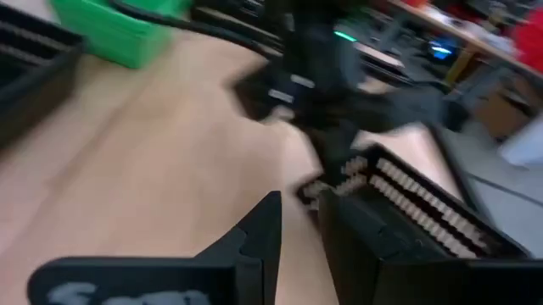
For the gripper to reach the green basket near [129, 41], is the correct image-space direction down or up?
up
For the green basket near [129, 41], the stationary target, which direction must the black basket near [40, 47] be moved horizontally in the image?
right
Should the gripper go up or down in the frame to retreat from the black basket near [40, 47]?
down
